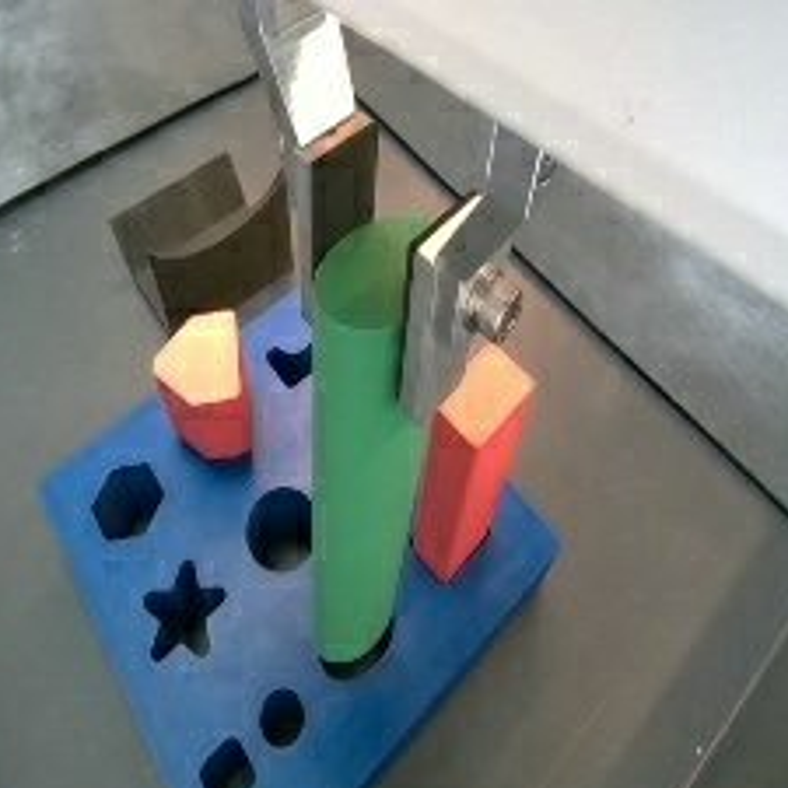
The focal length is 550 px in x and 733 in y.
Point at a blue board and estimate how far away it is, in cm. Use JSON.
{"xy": [257, 751], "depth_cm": 27.4}
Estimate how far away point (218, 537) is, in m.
0.326
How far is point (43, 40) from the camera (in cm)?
53.5
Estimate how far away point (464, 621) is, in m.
0.301
